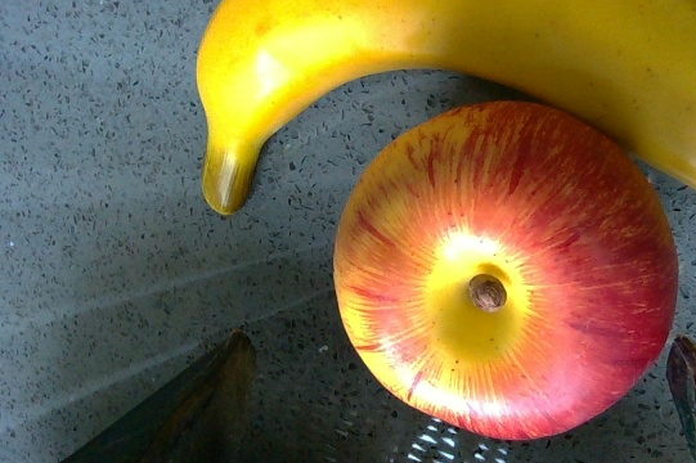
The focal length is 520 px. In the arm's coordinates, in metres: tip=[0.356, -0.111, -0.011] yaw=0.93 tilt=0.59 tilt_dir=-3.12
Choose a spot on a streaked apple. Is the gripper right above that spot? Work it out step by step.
Streaked apple: pixel (504, 272)
Going straight down, the gripper lands at: (457, 349)
Error right in the image ≈ 0.009 m
Error up in the image ≈ 0.017 m
Image right, in the arm's axes = (cos(yaw), sin(yaw)) = (cos(0.93), sin(0.93)) = (0.598, 0.802)
Image up, in the arm's axes = (-sin(yaw), cos(yaw)) = (-0.802, 0.598)
Move = error right * image right + error up * image up = 0.009 * (0.598, 0.802) + 0.017 * (-0.802, 0.598) = (-0.008, 0.017) m
Goal = tip + move = (0.356, -0.111) + (-0.008, 0.017) = (0.348, -0.094) m
Length of the move = sqrt((-0.008)^2 + 0.017^2) = 0.019 m
Lined up (within 0.02 m)? 0.019 < 0.02, so yes
